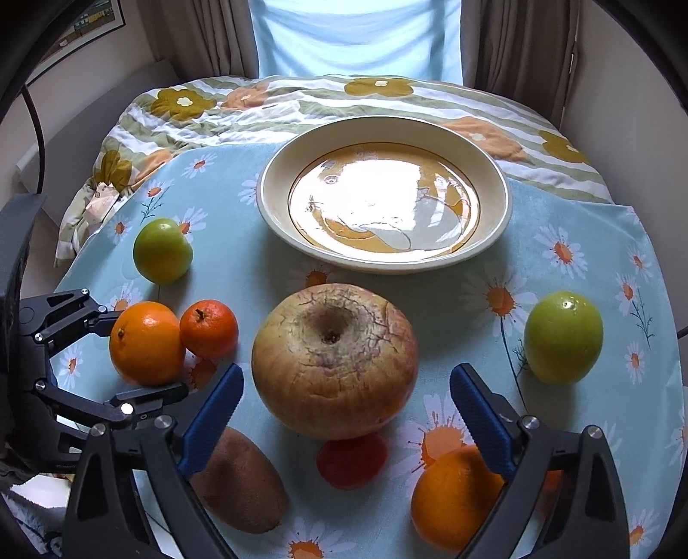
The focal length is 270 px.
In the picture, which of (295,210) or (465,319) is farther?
(295,210)

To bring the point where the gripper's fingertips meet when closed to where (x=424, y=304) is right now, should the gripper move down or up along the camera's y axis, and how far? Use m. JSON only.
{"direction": "up", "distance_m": 0.030}

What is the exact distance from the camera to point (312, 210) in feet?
0.661

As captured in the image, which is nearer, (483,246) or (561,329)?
(561,329)

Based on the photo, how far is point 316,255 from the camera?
143 millimetres

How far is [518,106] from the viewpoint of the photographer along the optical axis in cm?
72.1

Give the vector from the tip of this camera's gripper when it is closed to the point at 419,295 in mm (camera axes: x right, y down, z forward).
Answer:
(47, -36, 36)

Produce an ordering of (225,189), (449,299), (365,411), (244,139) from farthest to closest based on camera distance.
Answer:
(244,139) → (225,189) → (449,299) → (365,411)

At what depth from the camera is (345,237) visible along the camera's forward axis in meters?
0.185

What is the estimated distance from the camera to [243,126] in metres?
0.714

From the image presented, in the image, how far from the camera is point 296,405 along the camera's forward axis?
8.6 centimetres

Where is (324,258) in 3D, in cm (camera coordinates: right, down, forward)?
(-1.1, -1.9, 14.2)

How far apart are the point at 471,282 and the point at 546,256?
0.085 m

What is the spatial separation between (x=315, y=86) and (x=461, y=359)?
1064 millimetres

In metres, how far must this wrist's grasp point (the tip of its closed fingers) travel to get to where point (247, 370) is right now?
0.066

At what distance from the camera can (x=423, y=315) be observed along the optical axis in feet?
0.519

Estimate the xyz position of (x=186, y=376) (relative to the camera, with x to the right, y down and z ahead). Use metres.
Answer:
(-0.108, 0.056, 0.151)

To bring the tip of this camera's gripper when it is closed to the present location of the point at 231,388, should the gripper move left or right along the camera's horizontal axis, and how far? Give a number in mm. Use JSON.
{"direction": "left", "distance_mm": 48}

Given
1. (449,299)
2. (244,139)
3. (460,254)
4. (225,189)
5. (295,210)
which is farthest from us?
(244,139)

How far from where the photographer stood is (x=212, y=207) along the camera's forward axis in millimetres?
231

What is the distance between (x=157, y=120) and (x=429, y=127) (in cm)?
112.6

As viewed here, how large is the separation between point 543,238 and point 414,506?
0.733 ft

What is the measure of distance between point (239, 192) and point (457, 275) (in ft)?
0.708

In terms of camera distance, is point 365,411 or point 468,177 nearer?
point 365,411

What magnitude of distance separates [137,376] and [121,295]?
0.133 metres

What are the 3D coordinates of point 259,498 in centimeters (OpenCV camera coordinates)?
(-3.9, 9.5, 9.0)

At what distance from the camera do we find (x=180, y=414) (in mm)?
67
